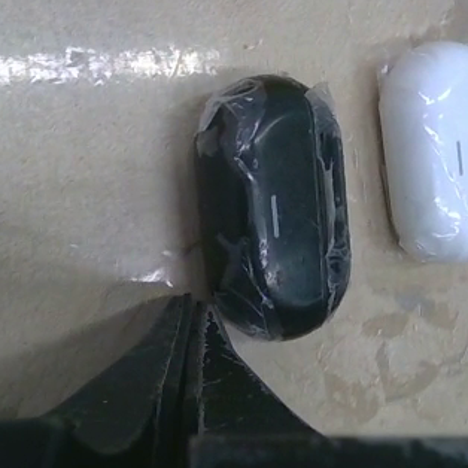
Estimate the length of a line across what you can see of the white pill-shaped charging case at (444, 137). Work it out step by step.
True span ≈ 6.6 cm
Edges: (435, 42), (456, 261)
Span in pixels = sqrt((456 - 435)^2 + (261 - 42)^2) = 220 px
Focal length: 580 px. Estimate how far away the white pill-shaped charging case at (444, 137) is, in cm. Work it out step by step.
Distance from the camera = focal length * true span / span in pixels = 580 * 6.6 / 220 = 17.4 cm
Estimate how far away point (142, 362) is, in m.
0.106
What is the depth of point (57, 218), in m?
0.136
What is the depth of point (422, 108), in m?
0.165
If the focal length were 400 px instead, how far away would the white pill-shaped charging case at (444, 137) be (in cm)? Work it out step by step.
Distance from the camera = focal length * true span / span in pixels = 400 * 6.6 / 220 = 12.0 cm
